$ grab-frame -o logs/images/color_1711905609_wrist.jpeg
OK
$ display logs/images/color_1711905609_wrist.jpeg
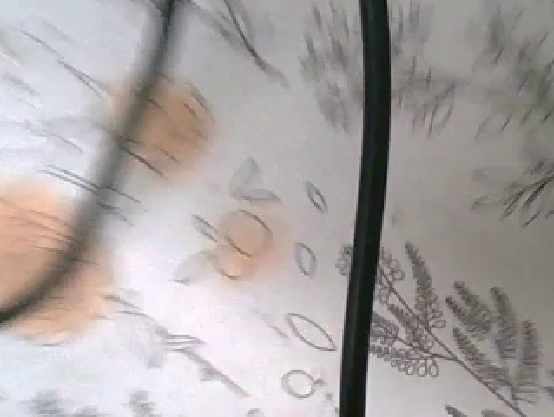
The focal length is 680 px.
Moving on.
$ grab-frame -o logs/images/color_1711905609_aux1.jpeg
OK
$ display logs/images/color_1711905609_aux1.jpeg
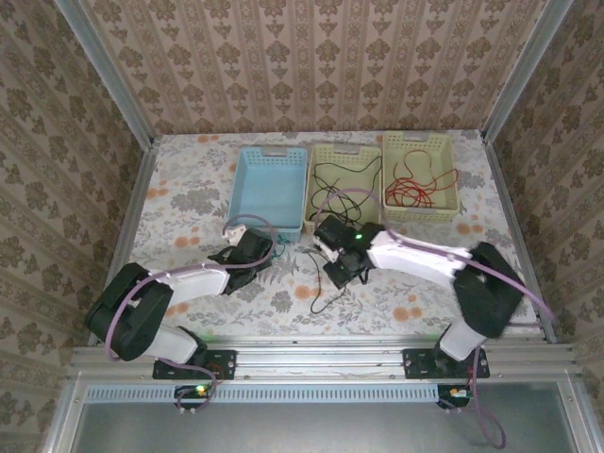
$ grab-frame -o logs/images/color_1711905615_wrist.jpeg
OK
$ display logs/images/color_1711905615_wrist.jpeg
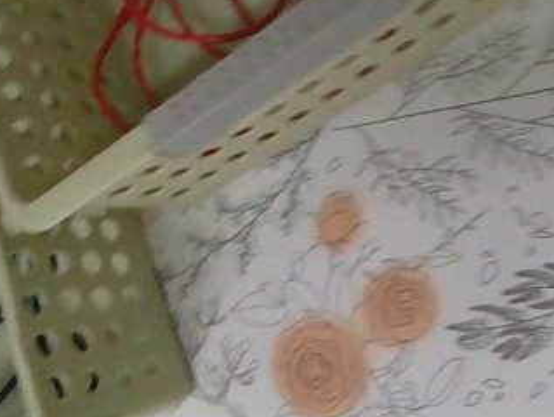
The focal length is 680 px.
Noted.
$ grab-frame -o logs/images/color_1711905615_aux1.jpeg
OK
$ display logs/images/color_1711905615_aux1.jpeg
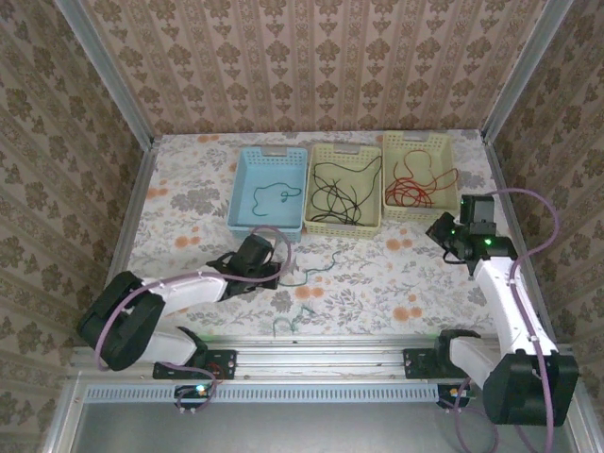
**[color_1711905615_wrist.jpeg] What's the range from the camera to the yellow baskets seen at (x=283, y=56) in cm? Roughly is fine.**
17

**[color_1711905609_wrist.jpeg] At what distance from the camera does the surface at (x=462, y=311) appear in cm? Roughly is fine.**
13

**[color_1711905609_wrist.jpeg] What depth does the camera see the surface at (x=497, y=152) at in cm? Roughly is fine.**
12

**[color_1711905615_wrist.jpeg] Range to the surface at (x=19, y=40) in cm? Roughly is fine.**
26

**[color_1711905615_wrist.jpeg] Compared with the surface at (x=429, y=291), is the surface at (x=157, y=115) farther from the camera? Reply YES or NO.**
NO.

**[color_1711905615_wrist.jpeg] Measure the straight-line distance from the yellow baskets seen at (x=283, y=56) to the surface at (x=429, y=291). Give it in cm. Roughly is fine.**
10

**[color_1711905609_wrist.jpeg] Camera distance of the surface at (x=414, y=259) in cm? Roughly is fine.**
13

